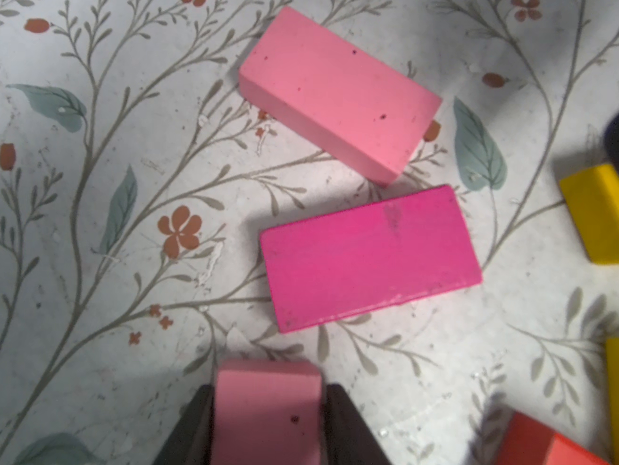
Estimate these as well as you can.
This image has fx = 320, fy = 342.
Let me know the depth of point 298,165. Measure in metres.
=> 0.111 metres
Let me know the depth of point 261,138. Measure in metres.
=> 0.110 metres
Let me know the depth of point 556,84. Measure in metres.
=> 0.127 metres
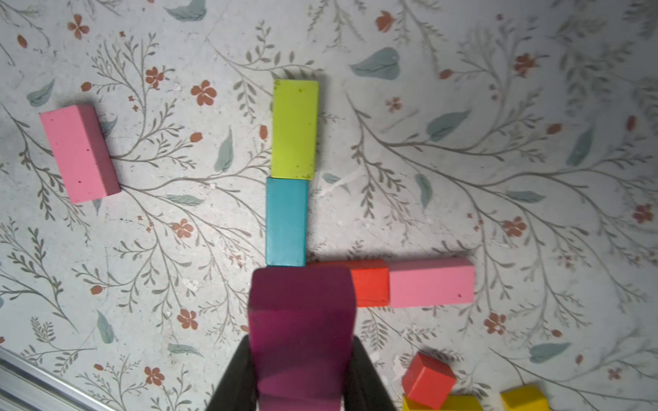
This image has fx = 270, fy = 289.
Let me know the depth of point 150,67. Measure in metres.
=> 0.171 metres
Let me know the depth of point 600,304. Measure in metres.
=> 0.233 metres
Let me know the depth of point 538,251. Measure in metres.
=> 0.220 metres
